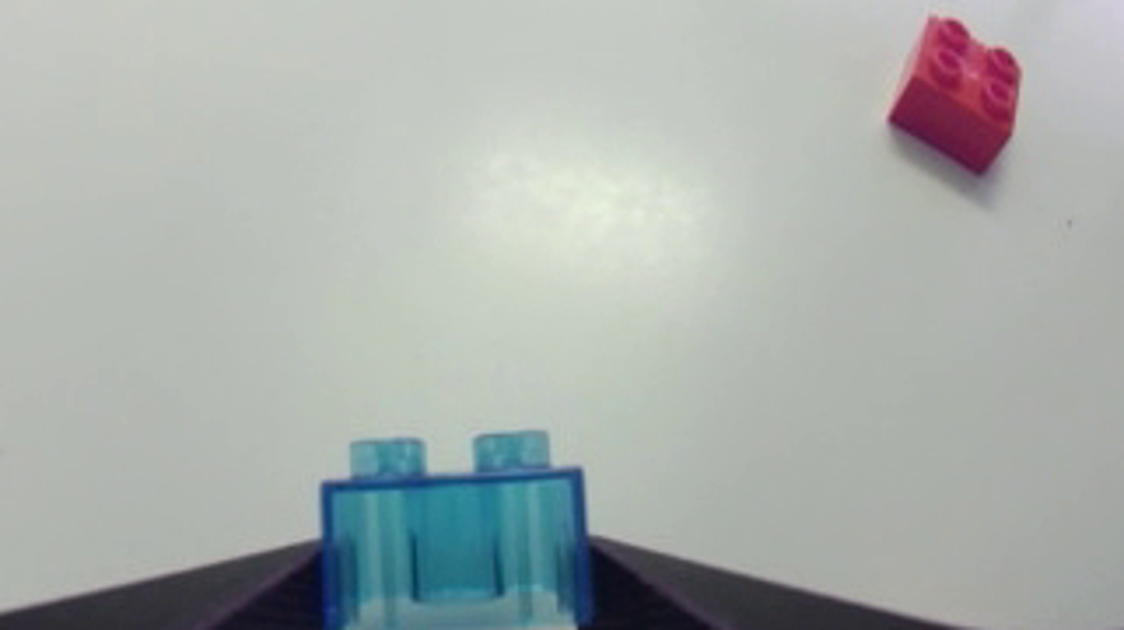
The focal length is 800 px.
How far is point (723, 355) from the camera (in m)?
0.158
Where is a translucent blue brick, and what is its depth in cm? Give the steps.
Location: (456, 554)
Opposite edges: (323, 538), (582, 526)
Size in pixels = √((582 - 323)² + (538 - 526)²) = 259 px
Physical size ≈ 3.1 cm
Distance = focal length · physical size / size in pixels = 800 · 3.1 / 259 = 9.6 cm
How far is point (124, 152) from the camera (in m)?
0.187
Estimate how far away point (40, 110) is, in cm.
19.6
